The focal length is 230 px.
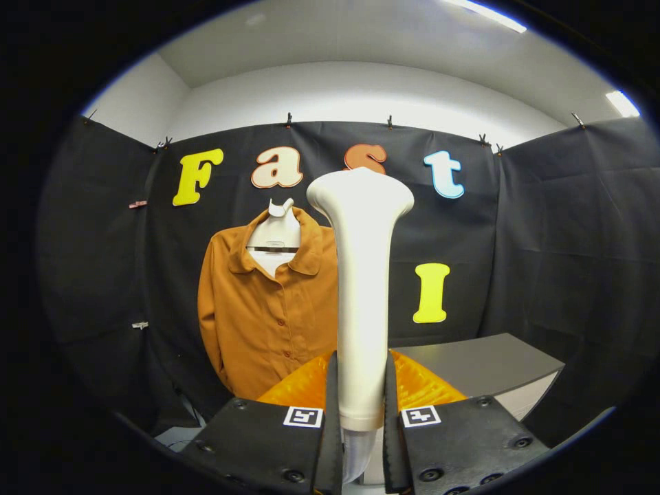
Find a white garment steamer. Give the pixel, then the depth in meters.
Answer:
(361, 289), 0.121 meters

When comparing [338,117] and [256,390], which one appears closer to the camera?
[256,390]

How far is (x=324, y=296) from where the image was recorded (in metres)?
0.492

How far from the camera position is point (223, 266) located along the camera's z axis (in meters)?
0.512

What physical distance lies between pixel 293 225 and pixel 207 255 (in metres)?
0.250

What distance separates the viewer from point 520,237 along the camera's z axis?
768 millimetres

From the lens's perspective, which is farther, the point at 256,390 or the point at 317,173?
the point at 317,173

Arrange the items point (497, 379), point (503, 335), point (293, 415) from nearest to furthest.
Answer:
point (293, 415) → point (497, 379) → point (503, 335)

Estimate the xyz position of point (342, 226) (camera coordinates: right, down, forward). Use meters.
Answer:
(0.007, -0.014, 0.134)

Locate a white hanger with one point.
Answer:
(276,226)

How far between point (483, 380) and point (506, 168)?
1.169 meters

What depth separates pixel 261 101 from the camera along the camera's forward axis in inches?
39.76

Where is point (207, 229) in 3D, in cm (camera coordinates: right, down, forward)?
(-56.1, -9.5, 91.3)

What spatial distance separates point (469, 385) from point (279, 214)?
63.5cm

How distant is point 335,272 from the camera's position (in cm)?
50.0

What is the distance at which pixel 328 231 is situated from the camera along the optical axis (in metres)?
0.531

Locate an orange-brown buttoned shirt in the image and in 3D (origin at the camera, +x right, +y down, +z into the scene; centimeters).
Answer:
[262, 310], at (-16.1, 16.5, 49.3)

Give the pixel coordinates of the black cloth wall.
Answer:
(572, 276)

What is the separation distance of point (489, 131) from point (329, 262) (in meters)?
1.349

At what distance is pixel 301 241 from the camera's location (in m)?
0.490

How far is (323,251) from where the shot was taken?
508 mm
